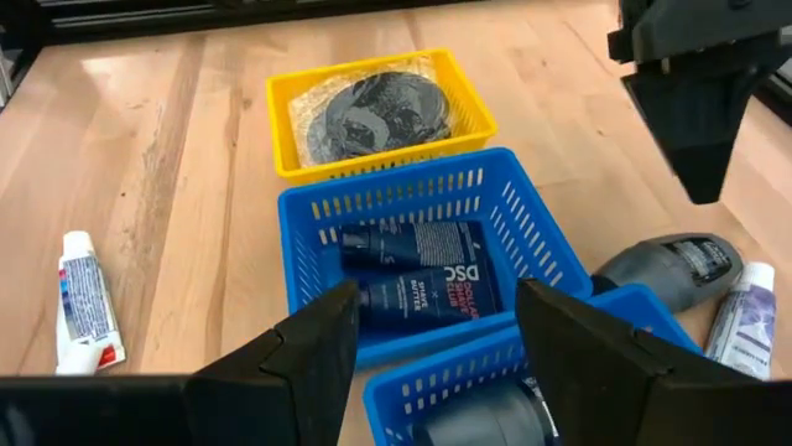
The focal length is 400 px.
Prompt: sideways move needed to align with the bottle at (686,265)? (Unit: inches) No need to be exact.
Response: right: 6 inches

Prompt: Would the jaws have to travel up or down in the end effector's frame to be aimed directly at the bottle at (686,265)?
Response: down

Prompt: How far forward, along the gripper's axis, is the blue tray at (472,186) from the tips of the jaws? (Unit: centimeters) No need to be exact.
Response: 17 centimeters

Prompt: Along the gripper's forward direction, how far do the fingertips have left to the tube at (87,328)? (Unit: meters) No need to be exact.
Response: 0.11 meters

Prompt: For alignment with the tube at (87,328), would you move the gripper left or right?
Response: left

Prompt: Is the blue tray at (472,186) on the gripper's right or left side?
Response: right

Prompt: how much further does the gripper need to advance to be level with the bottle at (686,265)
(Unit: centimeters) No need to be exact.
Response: 11 centimeters

